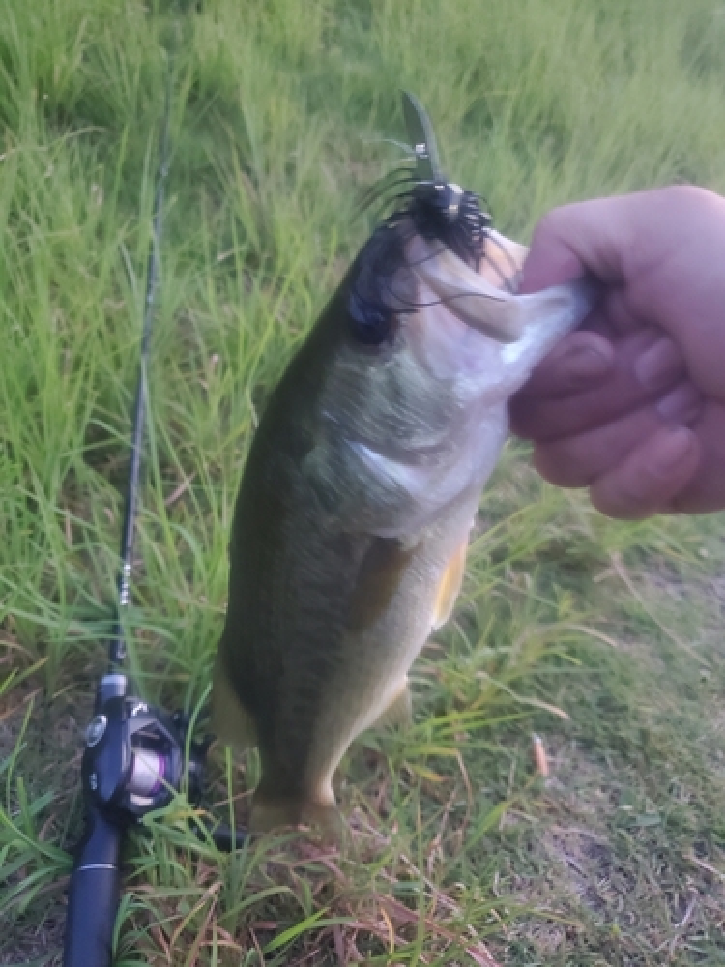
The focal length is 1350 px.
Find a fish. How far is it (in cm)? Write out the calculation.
Location: (370, 484)
Opposite edges: (254, 826), (474, 194)
Size in pixels = √((474 − 254)² + (826 − 194)²) = 669 px
Actual size ≈ 29.0 cm
Distance = focal length × actual size ÷ size in pixels = 1350 × 29.0 ÷ 669 = 58.5 cm
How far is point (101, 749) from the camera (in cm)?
65.7
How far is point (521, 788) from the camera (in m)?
0.777
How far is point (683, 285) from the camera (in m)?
0.588
